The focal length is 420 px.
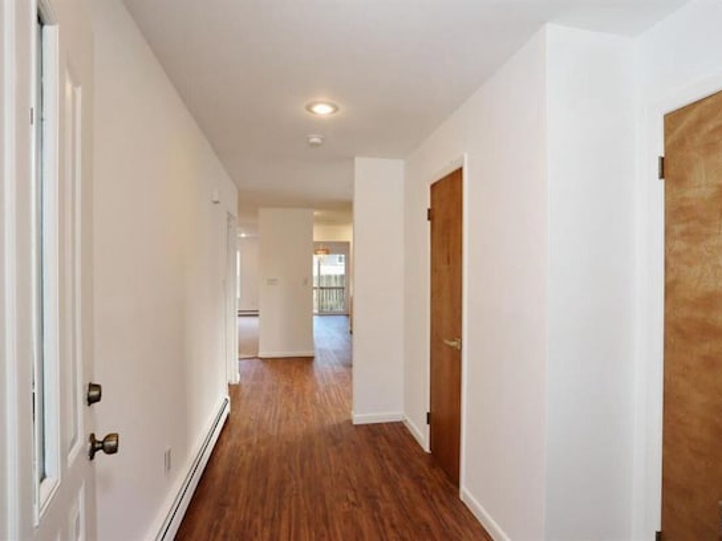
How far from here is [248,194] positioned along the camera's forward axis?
5.46 metres

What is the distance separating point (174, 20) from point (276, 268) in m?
4.96

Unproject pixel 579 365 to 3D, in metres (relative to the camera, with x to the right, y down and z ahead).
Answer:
(0.92, 0.40, 1.73)

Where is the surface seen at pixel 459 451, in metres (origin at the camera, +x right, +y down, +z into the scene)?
(0.62, 1.14, 2.61)

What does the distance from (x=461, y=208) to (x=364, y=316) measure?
1.49m

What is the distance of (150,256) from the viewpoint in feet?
6.29

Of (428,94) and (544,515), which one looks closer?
(544,515)

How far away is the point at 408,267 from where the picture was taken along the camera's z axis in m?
3.67

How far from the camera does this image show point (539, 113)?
1.76 metres

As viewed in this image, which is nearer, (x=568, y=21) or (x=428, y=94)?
(x=568, y=21)

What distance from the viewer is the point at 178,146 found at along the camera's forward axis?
2.43 m

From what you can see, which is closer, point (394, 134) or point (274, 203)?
point (394, 134)

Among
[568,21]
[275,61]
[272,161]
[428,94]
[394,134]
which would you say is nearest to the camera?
[568,21]

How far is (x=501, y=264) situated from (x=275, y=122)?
1781mm

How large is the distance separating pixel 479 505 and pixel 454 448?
1.46ft

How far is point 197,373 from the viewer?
9.38 feet

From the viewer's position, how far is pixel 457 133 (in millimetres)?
2625

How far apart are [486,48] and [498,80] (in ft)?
0.81

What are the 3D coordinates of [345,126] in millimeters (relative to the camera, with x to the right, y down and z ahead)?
(-102, -1004, 2933)

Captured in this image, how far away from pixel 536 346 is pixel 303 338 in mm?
5157

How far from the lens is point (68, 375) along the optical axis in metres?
0.92

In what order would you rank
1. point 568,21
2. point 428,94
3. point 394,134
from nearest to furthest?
point 568,21, point 428,94, point 394,134

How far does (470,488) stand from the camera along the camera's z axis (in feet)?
7.95
